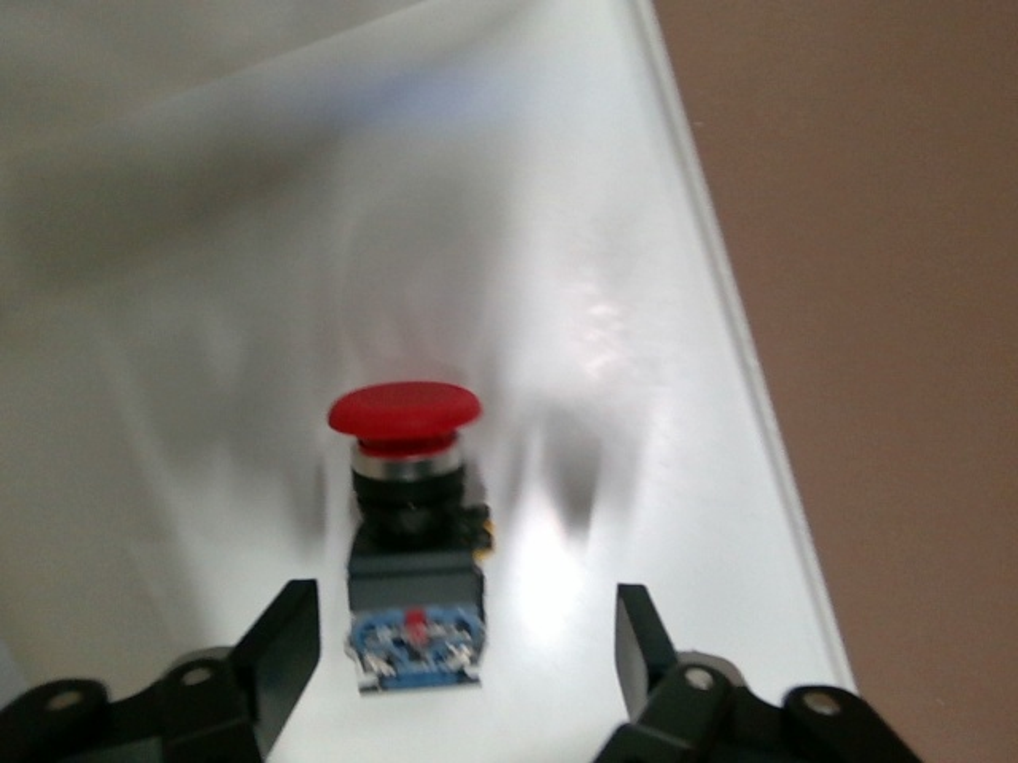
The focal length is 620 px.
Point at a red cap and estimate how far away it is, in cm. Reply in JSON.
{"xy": [401, 420], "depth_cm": 16.2}
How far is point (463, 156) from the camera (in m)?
0.180
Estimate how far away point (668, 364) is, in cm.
19.3
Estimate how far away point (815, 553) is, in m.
0.348
